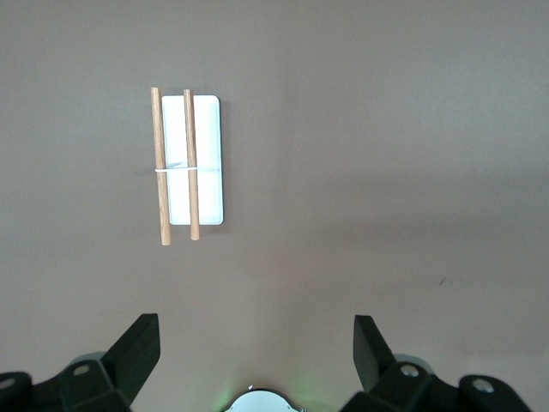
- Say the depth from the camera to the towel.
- I can't spot any towel.
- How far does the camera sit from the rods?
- I'd say 52.8 centimetres.
